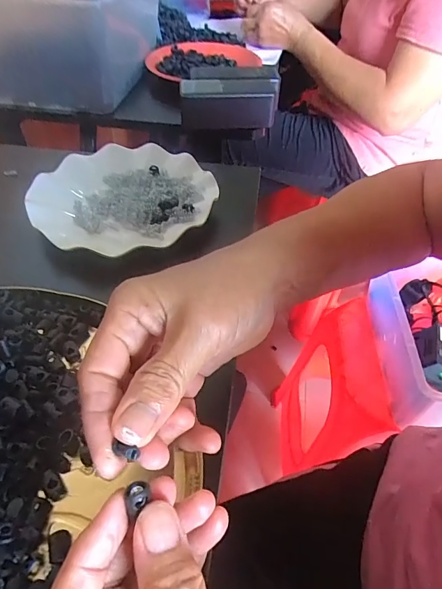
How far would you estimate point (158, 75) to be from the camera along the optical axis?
653mm

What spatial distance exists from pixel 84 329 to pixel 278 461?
78.8 cm

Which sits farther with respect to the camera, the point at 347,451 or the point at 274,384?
the point at 274,384

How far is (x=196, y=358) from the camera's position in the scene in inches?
7.24

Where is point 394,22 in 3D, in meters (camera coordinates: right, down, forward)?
(0.294, -0.462, 0.668)

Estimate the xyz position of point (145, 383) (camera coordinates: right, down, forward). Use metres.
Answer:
(-0.034, 0.040, 0.179)

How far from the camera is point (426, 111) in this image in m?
0.682

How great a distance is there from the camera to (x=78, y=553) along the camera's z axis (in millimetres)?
144

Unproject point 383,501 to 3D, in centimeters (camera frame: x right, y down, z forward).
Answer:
(15.0, 19.1, 36.3)

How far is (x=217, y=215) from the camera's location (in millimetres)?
410

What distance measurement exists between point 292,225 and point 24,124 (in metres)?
0.567

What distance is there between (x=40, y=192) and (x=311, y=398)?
0.866 metres

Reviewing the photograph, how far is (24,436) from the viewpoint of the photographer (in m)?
0.241

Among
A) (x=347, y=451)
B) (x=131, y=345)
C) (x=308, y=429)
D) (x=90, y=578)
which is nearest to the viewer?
(x=90, y=578)

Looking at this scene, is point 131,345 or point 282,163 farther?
point 282,163

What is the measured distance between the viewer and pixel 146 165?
45.0cm

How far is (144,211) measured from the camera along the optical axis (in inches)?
15.79

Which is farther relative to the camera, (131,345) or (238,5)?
(238,5)

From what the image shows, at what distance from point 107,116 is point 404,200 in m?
0.467

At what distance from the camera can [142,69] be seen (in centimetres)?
64.3

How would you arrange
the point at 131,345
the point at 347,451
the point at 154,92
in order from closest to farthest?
1. the point at 131,345
2. the point at 347,451
3. the point at 154,92

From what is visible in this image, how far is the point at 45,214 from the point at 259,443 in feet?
2.553

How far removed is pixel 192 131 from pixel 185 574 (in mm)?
542
